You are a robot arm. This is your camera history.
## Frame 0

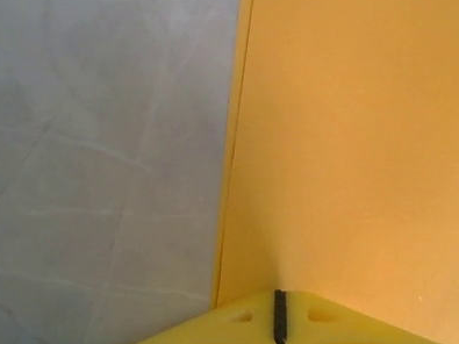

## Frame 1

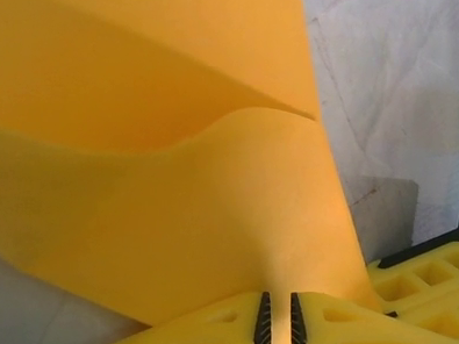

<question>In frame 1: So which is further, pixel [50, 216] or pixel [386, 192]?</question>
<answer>Pixel [386, 192].</answer>
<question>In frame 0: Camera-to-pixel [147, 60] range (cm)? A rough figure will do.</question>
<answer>6 centimetres.</answer>
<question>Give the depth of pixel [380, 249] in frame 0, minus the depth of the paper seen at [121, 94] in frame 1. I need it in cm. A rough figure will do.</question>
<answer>4 centimetres.</answer>
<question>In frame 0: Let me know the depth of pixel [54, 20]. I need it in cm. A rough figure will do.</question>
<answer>5 centimetres.</answer>
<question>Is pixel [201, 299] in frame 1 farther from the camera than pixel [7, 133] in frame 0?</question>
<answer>Yes.</answer>
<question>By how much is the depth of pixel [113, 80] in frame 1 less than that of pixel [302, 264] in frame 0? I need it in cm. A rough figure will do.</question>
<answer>3 centimetres.</answer>
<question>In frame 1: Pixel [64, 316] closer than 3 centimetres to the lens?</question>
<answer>No.</answer>
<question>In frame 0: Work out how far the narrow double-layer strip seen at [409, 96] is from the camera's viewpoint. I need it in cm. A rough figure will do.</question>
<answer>10 centimetres.</answer>
